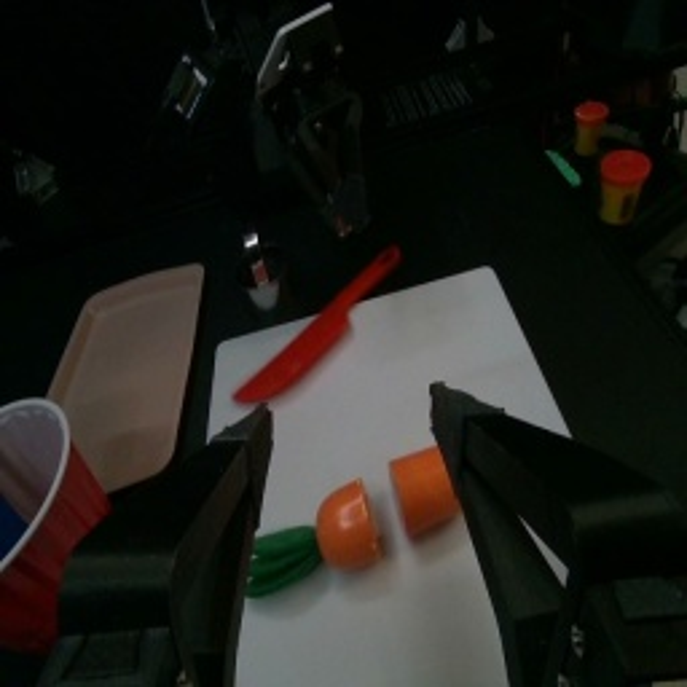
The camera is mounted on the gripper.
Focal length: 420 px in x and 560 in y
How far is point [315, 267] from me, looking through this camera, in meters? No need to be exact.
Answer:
0.45 m
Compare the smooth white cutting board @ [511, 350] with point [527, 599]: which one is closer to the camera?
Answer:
point [527, 599]
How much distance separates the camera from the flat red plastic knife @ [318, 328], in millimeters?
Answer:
385 mm
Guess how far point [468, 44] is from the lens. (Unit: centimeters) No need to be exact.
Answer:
67 cm
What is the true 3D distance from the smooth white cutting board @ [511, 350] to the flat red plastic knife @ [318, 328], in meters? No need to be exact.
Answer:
0.17 m
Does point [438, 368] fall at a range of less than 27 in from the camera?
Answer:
yes
